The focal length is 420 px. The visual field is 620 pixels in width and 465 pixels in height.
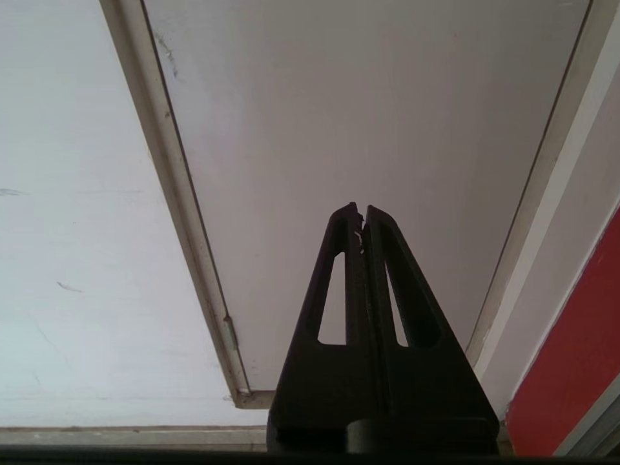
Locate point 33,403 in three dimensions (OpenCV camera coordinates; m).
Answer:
(-0.666, 0.411, 1.019)

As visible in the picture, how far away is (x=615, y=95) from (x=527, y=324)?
0.44m

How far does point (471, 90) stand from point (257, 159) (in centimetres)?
30.2

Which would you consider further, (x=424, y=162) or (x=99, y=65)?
(x=424, y=162)

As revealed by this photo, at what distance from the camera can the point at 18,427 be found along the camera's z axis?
3.621ft

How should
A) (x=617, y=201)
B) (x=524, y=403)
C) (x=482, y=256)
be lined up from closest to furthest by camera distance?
(x=617, y=201)
(x=482, y=256)
(x=524, y=403)

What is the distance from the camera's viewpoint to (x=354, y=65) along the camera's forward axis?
0.52m

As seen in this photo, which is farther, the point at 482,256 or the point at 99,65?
the point at 482,256

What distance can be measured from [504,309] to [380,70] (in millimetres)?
517

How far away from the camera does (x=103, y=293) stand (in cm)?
75.1

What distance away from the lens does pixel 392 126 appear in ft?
1.87

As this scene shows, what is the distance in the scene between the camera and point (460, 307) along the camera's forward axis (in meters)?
0.81

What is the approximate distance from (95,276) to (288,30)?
51.6 cm

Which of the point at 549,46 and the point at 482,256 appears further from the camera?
the point at 482,256

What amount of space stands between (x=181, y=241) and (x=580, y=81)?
0.60 meters

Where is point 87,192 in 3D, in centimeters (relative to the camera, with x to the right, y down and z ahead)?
(-31.9, -5.8, 61.1)

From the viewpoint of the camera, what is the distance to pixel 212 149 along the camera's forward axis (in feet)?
1.96

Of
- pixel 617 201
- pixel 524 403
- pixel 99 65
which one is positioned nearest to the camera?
pixel 99 65

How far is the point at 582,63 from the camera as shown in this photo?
51.0cm

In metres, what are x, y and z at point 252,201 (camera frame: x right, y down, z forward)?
(-0.089, -0.049, 0.653)

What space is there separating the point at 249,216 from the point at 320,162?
14.9 centimetres

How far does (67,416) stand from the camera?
106.0 centimetres

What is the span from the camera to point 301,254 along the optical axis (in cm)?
72.4
